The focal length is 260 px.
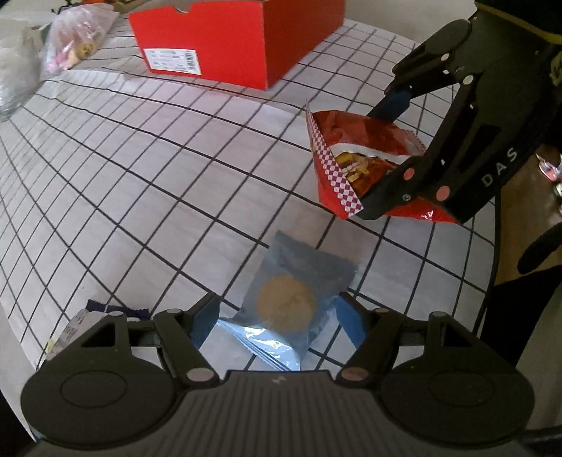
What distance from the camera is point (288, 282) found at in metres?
0.16

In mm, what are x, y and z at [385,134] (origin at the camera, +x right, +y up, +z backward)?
(74, 70, -164)

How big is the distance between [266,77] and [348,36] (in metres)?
0.22

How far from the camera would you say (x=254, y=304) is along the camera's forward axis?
14.9 centimetres

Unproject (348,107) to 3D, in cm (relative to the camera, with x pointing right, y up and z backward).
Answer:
(7.2, 13.3, -24.6)

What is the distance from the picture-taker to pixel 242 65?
0.24 m

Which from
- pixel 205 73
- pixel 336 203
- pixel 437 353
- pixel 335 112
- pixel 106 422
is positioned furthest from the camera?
pixel 205 73

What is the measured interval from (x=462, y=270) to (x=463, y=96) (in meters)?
0.14

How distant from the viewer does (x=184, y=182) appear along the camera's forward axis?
0.21 m

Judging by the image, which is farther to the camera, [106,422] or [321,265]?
[321,265]

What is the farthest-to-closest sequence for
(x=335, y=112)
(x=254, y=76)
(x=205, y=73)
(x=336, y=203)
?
(x=205, y=73) → (x=254, y=76) → (x=335, y=112) → (x=336, y=203)

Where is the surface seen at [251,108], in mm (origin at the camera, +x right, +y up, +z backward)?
(-28, 128, -245)

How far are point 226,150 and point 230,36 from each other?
0.417 feet

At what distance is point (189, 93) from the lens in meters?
0.27

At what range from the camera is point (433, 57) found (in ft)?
0.42

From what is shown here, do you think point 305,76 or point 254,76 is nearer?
point 254,76

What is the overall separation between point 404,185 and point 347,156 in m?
0.04

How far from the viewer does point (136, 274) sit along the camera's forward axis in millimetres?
176

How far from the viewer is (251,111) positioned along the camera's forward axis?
24.3 cm

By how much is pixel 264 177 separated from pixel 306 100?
0.11m

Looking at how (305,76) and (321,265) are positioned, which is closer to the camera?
(321,265)

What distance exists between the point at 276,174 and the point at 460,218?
148 mm

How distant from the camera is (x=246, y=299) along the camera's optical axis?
152 millimetres
